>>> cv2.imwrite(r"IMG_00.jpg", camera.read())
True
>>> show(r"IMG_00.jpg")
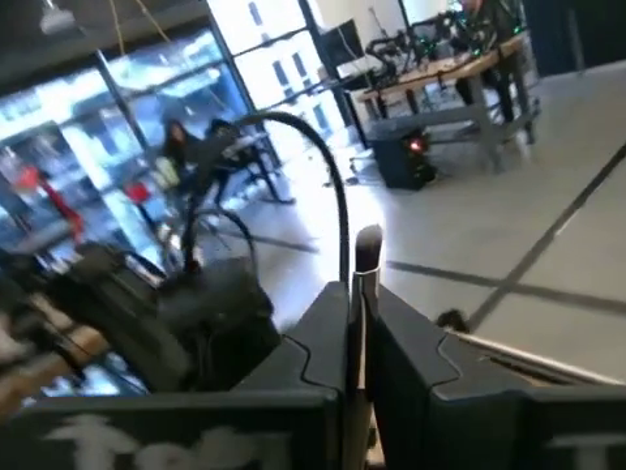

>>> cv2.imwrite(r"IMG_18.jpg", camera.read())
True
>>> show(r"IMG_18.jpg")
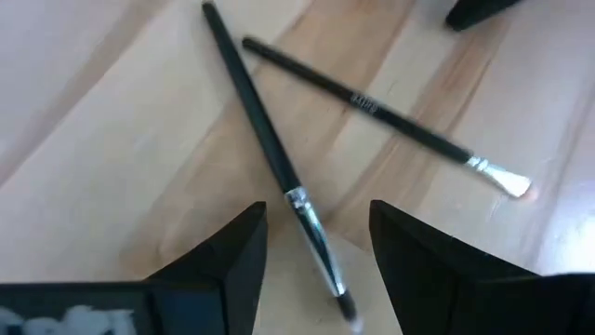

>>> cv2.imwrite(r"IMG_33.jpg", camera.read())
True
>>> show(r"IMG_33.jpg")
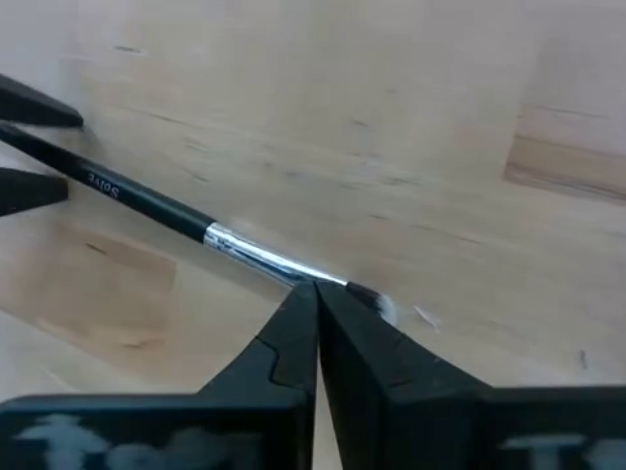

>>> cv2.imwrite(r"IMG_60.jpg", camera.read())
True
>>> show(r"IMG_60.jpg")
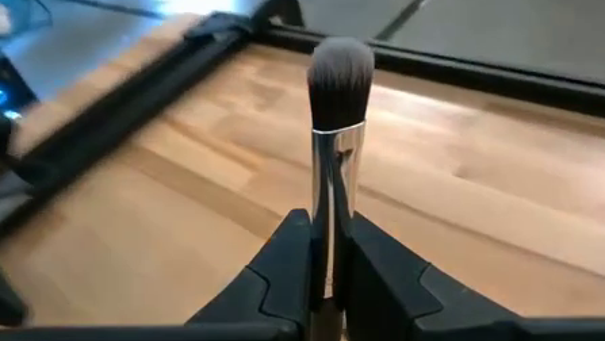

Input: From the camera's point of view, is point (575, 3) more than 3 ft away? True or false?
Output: True.
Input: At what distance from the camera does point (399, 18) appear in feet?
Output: Approximately 7.1 ft.
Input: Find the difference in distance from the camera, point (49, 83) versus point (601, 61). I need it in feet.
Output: Around 2.8 ft, I think.
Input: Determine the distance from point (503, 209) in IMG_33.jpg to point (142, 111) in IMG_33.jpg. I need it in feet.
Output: It's about 0.3 ft.
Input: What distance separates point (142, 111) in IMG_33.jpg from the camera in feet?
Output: It's about 0.4 ft away.
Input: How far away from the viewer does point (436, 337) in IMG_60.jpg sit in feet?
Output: It's roughly 0.2 ft from the lens.
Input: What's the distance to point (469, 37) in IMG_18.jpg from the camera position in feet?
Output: Approximately 0.5 ft.
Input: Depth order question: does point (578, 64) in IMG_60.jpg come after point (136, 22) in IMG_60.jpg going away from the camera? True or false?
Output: False.
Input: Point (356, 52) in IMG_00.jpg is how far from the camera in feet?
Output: 13.1 ft.
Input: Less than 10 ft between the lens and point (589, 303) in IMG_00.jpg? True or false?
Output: True.
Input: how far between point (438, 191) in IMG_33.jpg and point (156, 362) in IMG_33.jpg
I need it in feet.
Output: About 0.3 ft apart.
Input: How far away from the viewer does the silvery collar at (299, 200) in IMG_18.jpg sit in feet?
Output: I'd estimate 0.4 ft.
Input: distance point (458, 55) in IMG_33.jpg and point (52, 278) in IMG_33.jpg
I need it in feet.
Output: About 0.4 ft.
